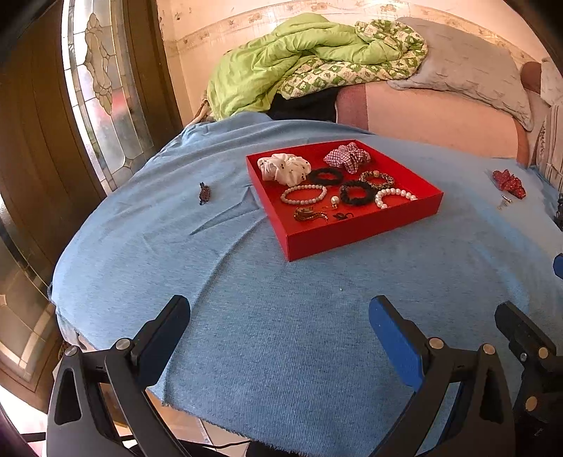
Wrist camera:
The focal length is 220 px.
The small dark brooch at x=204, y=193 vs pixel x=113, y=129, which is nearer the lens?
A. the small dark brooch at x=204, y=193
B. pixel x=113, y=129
A.

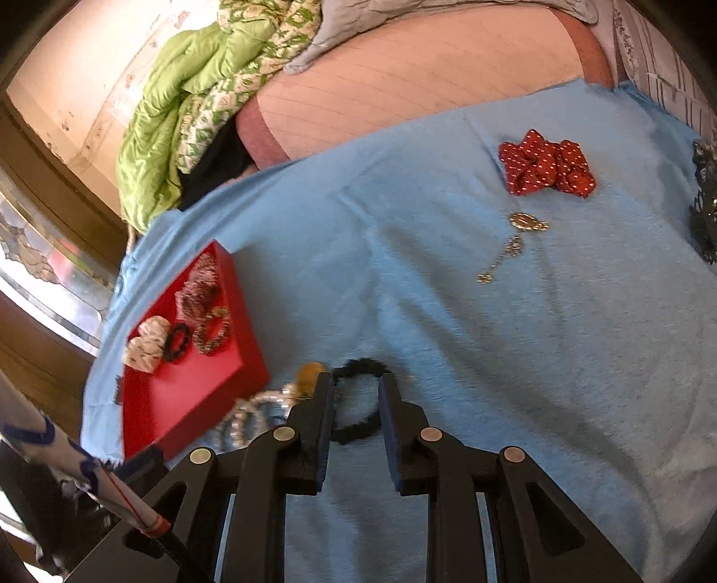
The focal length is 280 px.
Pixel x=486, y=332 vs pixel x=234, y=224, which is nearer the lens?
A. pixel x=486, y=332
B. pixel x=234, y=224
A.

